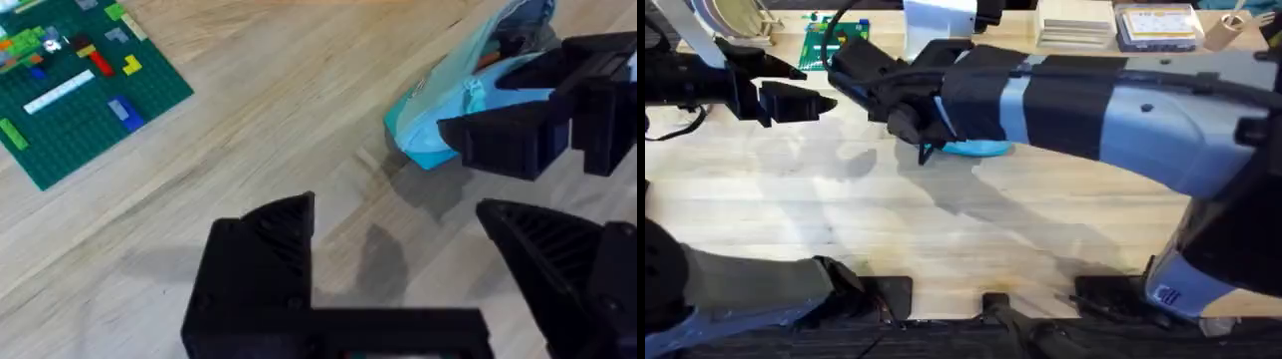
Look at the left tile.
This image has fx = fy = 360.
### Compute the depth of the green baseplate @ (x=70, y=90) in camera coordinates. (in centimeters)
34.1 centimeters.

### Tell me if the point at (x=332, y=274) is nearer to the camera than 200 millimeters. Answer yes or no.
No.

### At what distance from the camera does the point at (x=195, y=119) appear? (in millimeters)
363 millimeters.

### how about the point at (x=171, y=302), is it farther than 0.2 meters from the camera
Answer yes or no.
Yes.

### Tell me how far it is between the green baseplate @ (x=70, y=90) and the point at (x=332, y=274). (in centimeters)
30.4 centimeters.

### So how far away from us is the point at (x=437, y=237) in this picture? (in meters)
0.378 meters.

